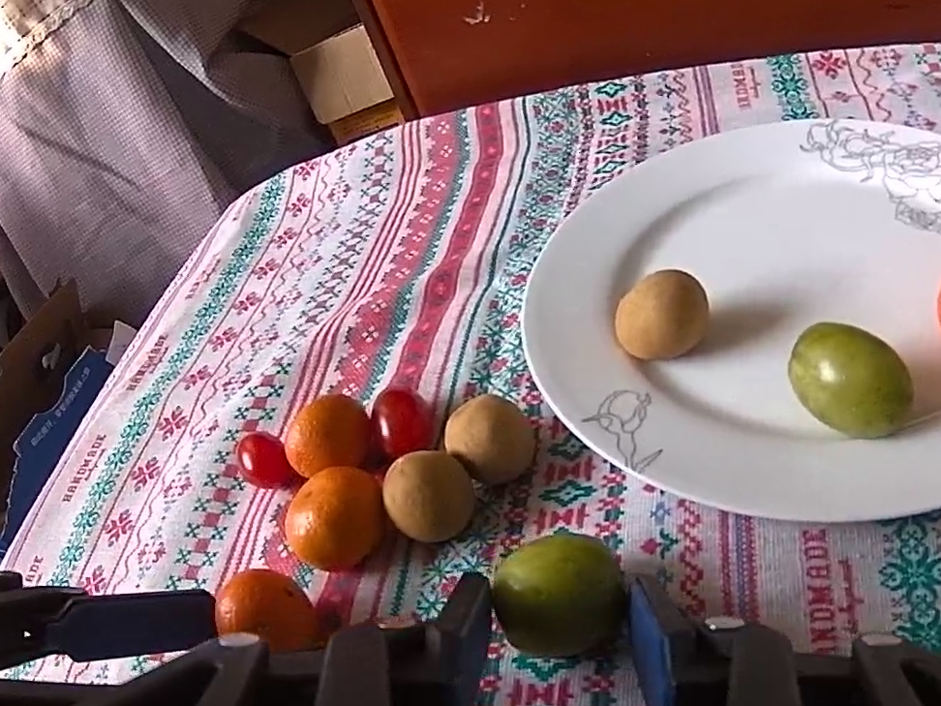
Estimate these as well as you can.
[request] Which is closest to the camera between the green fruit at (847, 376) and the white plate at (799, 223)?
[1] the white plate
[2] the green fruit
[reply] [2] the green fruit
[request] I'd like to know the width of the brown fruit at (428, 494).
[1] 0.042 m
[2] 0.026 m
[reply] [2] 0.026 m
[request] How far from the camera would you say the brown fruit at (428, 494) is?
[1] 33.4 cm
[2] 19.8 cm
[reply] [2] 19.8 cm
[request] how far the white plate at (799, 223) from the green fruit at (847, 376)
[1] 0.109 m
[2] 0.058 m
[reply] [1] 0.109 m
